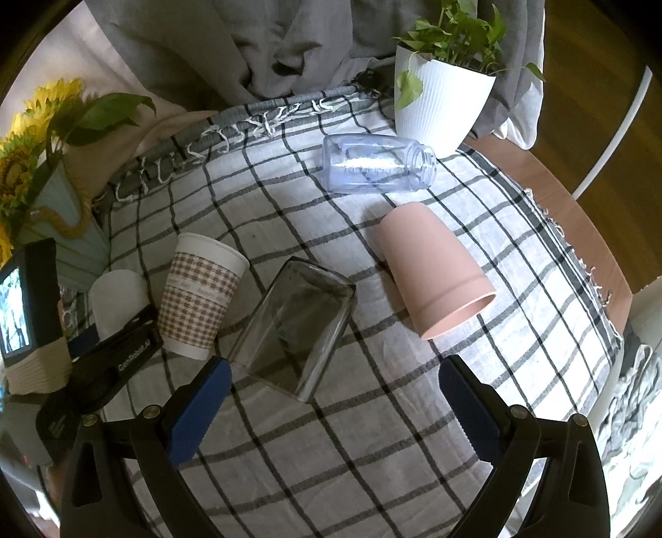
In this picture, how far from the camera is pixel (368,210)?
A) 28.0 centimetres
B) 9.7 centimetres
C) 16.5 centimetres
A) 28.0 centimetres

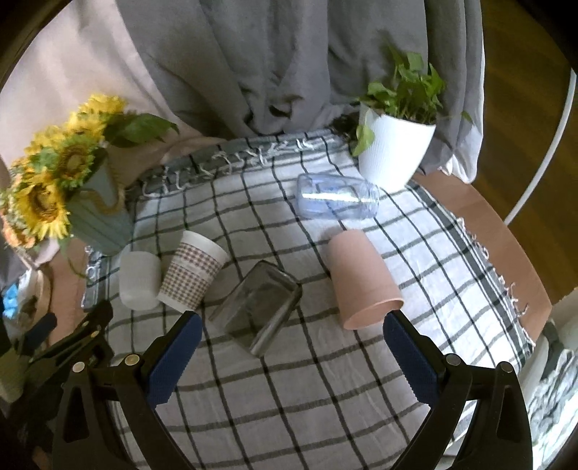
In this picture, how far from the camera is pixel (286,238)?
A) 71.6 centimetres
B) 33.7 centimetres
B) 33.7 centimetres

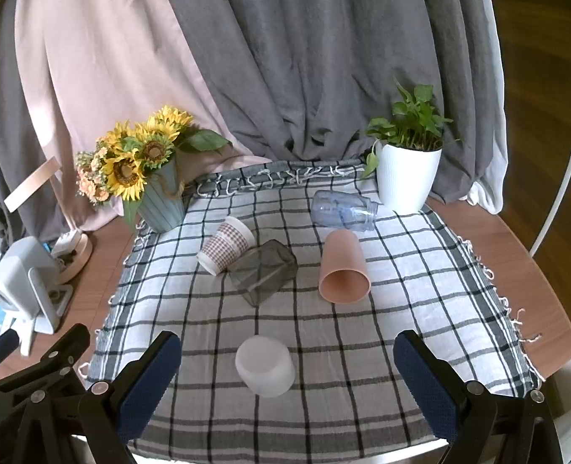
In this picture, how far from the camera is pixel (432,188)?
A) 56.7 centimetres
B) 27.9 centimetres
A) 56.7 centimetres

